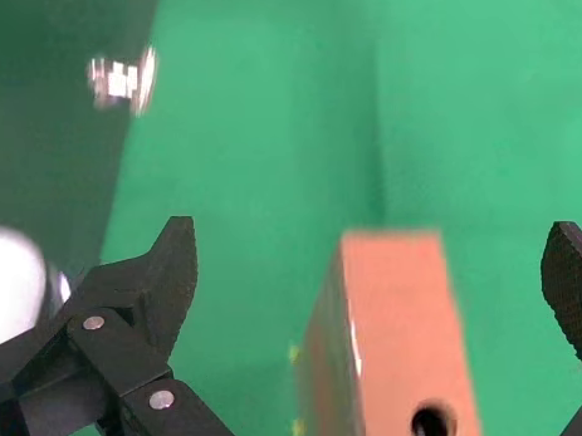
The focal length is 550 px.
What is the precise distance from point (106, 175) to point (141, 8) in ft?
0.863

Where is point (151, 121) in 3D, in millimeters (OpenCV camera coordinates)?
(-161, -113, 651)

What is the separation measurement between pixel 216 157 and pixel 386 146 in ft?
0.633

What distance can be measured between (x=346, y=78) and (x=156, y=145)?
242mm

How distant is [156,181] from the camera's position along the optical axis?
2.002 feet

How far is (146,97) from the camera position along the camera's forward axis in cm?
66.8

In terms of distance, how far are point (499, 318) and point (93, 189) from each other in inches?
17.44

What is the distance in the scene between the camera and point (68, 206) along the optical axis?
0.598 m

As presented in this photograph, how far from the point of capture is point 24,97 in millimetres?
671

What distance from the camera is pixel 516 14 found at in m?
0.723

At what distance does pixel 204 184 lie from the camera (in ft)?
1.987

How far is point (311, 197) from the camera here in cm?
59.3

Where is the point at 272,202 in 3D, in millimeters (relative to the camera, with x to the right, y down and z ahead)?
(-19, -16, 591)

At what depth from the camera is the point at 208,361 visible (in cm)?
50.6

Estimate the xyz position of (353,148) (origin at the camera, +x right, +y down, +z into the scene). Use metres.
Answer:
(0.073, -0.079, 0.622)

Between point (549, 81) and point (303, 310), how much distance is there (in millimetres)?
434

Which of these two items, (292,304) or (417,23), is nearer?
(292,304)

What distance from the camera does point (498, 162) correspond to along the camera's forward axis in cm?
60.4

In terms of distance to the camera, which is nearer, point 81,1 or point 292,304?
point 292,304

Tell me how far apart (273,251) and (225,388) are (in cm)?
14.0
